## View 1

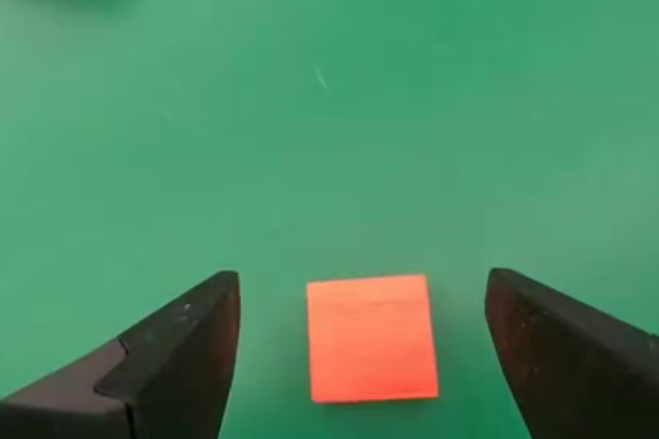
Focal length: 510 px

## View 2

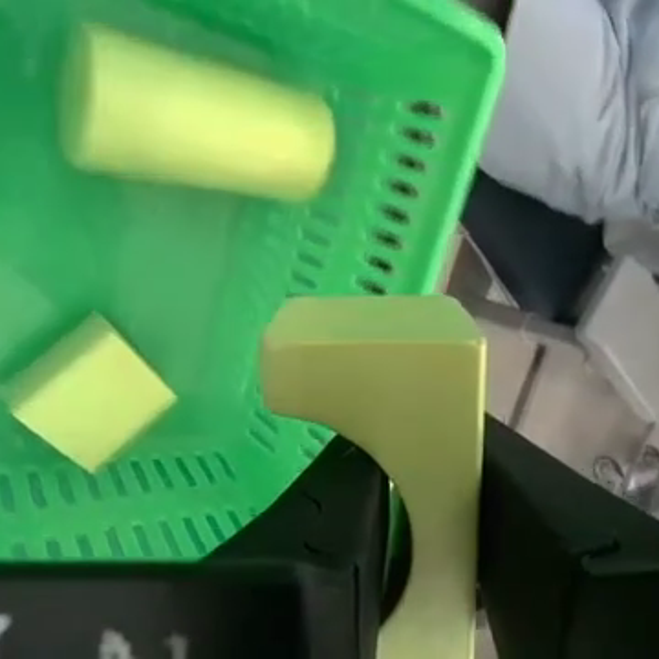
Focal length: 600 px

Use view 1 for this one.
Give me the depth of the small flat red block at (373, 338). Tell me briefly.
About 0.127 meters from the camera.

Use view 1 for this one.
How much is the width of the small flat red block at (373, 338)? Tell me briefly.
Around 0.030 meters, I'd say.

